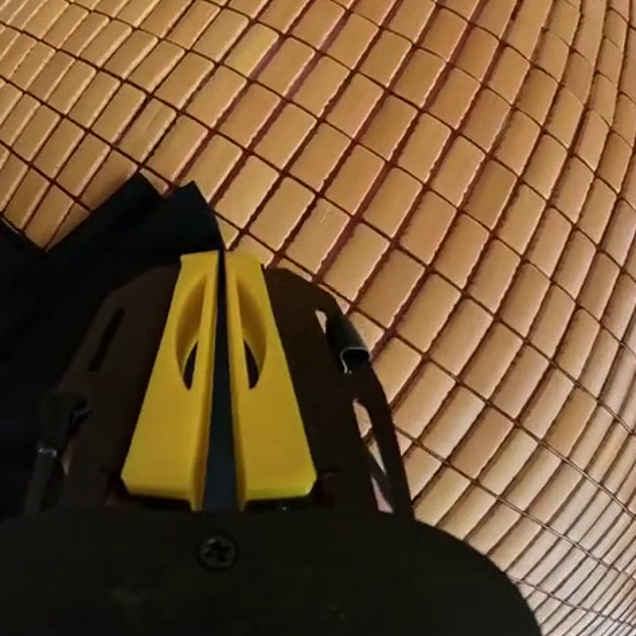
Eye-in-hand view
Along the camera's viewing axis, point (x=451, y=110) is 7.7 inches out.
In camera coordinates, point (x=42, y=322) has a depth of 7.1 inches.
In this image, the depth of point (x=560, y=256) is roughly 8.2 inches.
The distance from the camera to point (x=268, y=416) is 2.9 inches.
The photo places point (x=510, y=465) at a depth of 8.5 inches.
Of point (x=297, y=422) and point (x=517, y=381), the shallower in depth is point (x=297, y=422).
